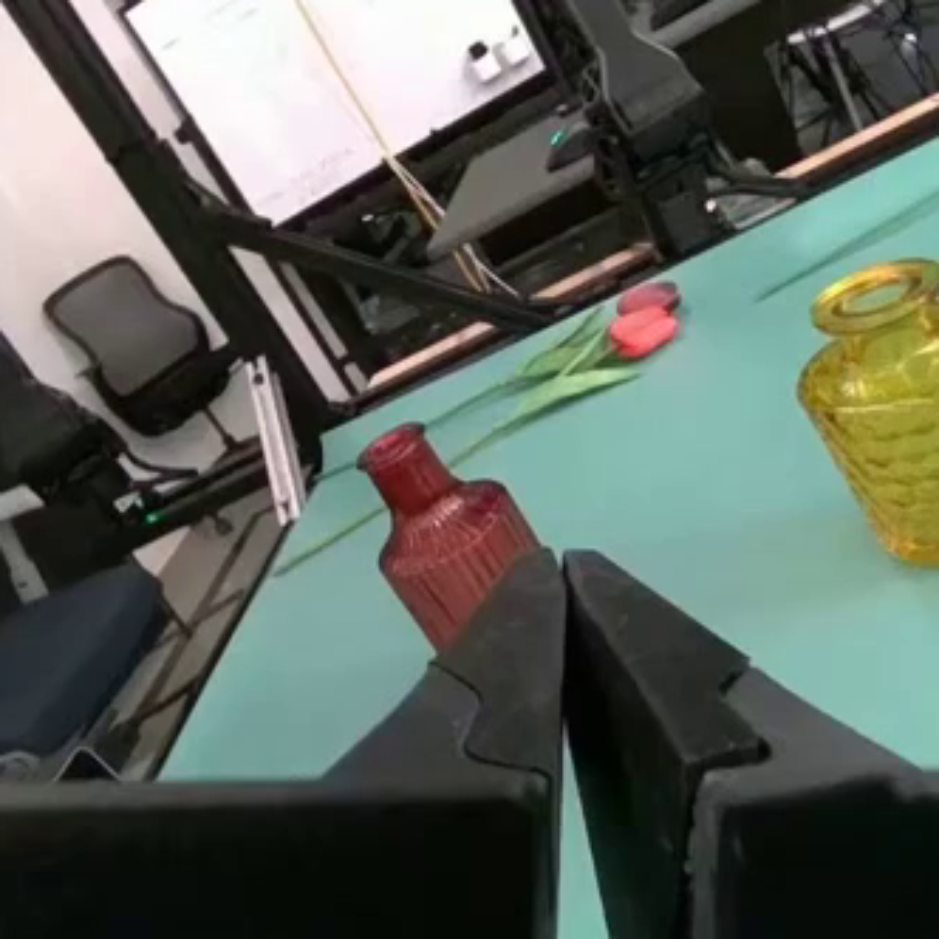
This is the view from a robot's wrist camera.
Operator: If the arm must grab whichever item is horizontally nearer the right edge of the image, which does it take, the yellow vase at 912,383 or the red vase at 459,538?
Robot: The yellow vase.
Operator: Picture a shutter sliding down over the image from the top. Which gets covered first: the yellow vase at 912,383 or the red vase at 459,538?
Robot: The yellow vase.
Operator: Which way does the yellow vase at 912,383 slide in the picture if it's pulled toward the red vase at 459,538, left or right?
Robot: Left.
